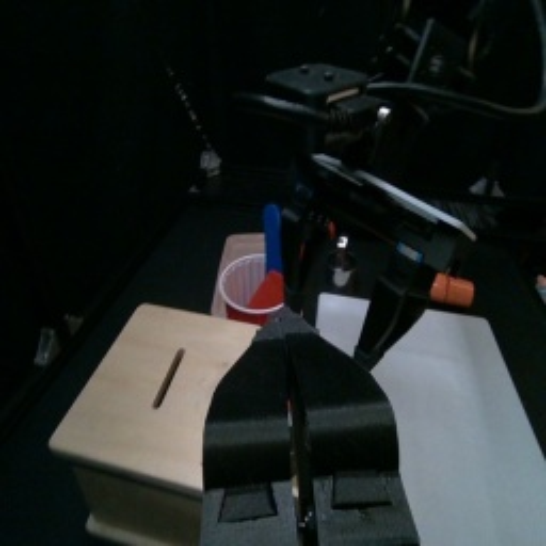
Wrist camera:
Does the camera see the spot at pixel (233, 342) from a shorter distance than the spot at pixel (342, 267)? yes
Please tell me the depth of the spot at pixel (210, 376) as seen from the camera. (in meters) Reply in plain English. The distance between the lens and the spot at pixel (210, 376) is 0.303m.
How far does the spot at pixel (340, 448) lie from the point of view of this shot? (in meters) Reply in plain English. The spot at pixel (340, 448) sits 0.069m from the camera.
Tell me the distance from the viewpoint to the spot at pixel (120, 90). (in meters) Reply in plain English. In this image, the depth of the spot at pixel (120, 90) is roughly 0.533m.
i need the depth for the spot at pixel (427, 521)
(in meters) Reply in plain English. Looking through the camera, the spot at pixel (427, 521) is about 0.303m away.
What's the depth to the spot at pixel (171, 257)? (in meters) Reply in plain English. The spot at pixel (171, 257) has a depth from the camera of 0.611m.
Distance from the spot at pixel (342, 267) to the spot at pixel (120, 90)? (in meters) Reply in plain English. A straight line from the spot at pixel (120, 90) to the spot at pixel (342, 267) would be 0.421m long.
